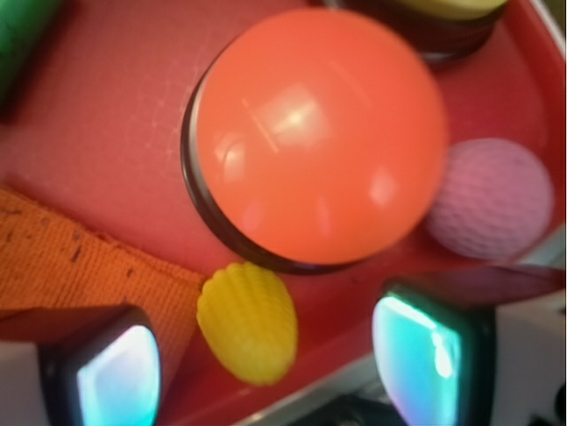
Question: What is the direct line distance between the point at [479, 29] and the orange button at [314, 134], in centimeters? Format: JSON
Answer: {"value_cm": 8.0}

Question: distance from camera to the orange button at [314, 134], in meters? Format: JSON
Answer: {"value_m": 0.075}

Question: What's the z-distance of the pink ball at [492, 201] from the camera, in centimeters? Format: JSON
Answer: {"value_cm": 7.9}

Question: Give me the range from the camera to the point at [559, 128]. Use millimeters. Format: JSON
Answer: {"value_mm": 117}

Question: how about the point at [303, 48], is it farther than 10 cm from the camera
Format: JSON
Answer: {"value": false}

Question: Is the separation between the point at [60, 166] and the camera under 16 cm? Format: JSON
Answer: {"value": true}

